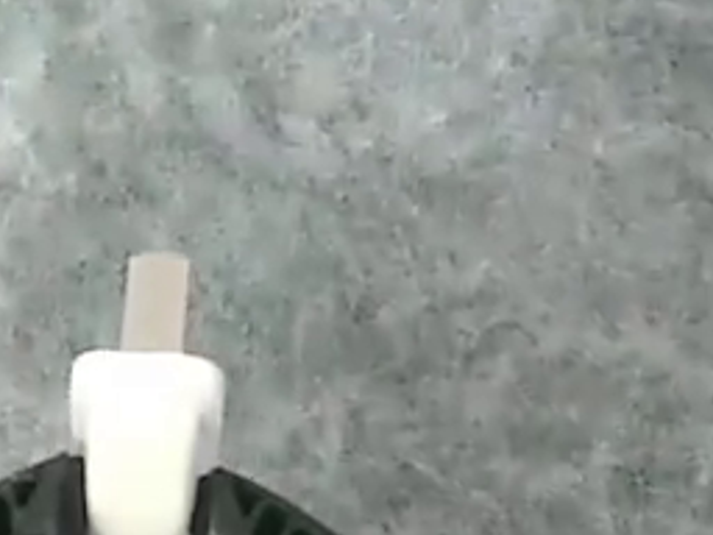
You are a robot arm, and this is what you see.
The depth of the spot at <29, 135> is nineteen centimetres.
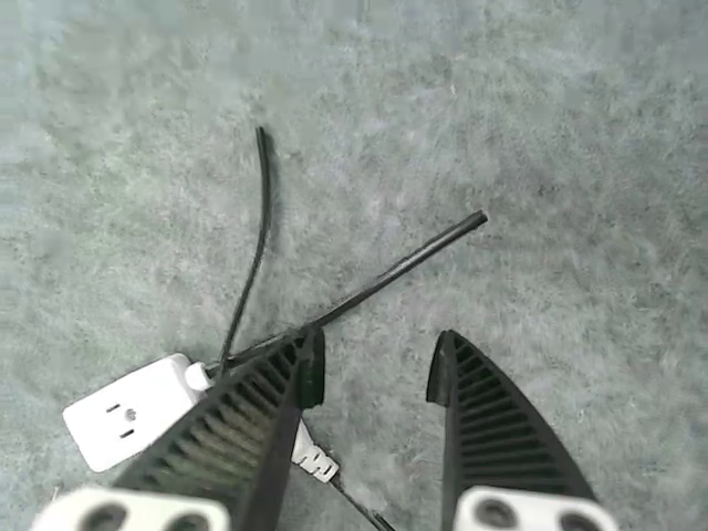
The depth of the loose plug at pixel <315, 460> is twenty-one centimetres.
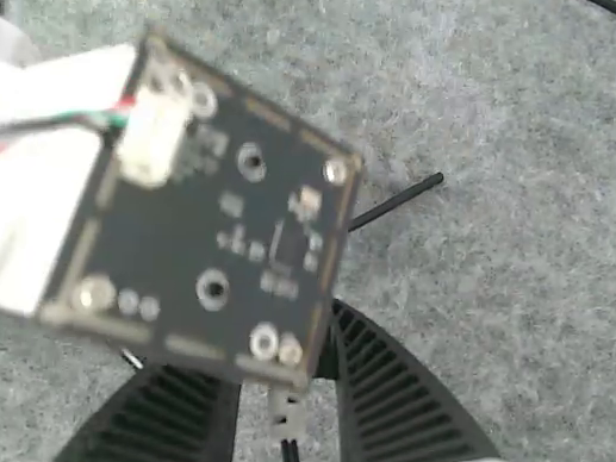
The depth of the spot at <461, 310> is nineteen centimetres.
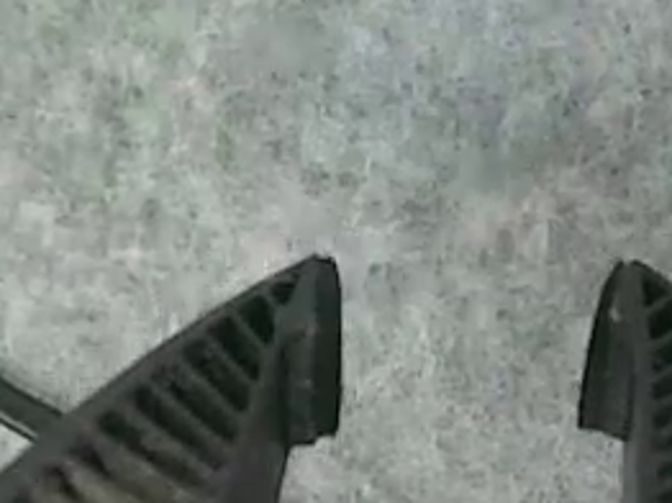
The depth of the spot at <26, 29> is seventeen centimetres.
